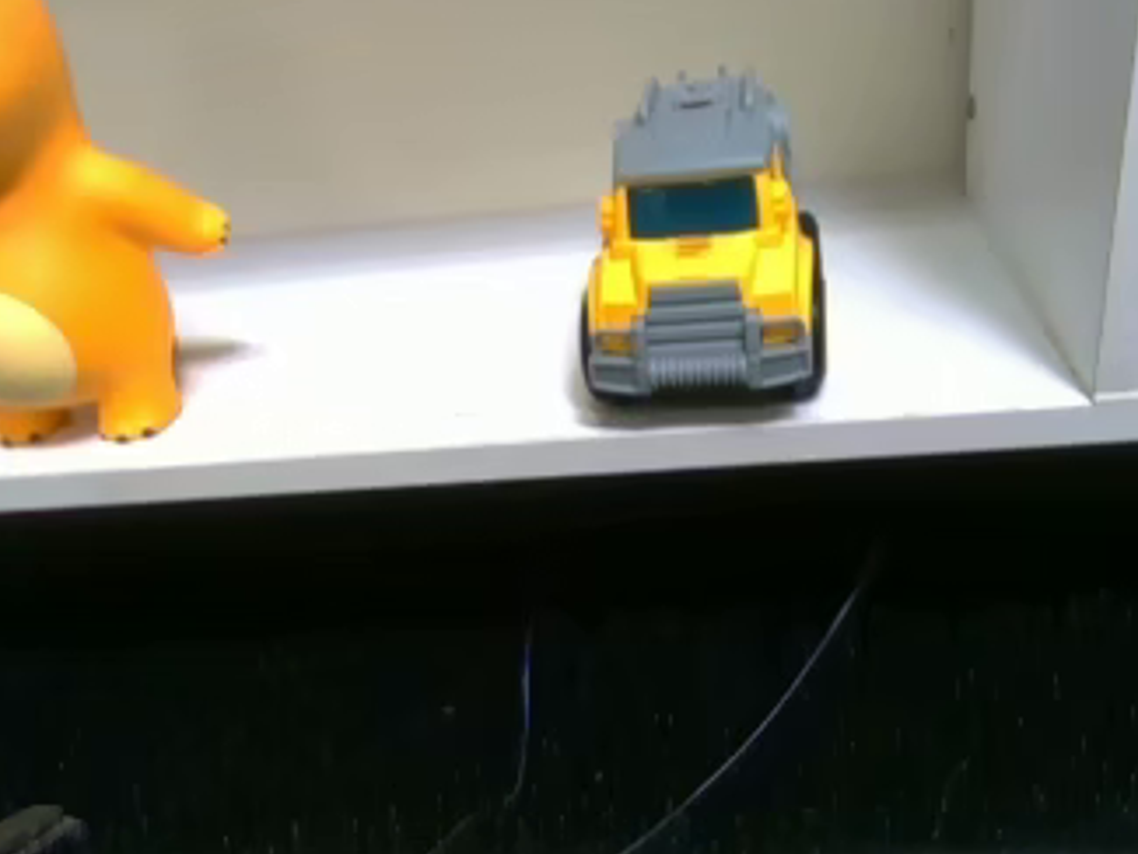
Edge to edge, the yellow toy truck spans 2.1 in.
